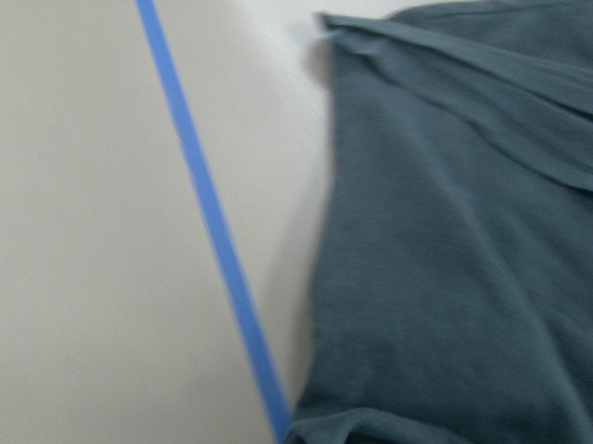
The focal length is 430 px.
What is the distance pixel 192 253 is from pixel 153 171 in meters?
0.050

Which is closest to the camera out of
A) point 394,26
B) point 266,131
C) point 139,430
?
point 139,430

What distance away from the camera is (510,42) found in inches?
11.11

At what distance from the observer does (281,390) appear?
192 mm

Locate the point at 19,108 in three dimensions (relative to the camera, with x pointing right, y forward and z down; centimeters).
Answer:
(-14.7, 22.8, -6.2)

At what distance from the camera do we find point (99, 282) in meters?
0.202

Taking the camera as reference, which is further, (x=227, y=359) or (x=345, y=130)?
(x=345, y=130)

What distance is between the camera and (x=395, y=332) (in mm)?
198

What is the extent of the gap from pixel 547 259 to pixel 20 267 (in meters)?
0.260

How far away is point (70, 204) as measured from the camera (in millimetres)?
213

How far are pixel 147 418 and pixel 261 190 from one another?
0.119 m

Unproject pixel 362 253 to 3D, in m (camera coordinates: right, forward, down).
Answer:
(0.033, 0.216, 0.015)

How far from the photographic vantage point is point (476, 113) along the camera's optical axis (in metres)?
0.257

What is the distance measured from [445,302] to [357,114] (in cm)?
11.5

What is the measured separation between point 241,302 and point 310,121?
10.8 cm

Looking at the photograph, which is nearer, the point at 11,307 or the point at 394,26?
the point at 11,307

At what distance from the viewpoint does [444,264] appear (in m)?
0.216

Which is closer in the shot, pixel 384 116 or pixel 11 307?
pixel 11 307

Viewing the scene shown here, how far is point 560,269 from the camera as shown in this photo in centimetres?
22.2

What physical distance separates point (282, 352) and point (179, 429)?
0.054m

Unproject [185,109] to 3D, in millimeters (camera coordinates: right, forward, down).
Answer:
(-61, 238, -64)

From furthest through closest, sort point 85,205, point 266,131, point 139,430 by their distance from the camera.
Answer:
point 266,131 → point 85,205 → point 139,430

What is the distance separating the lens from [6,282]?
0.198 meters
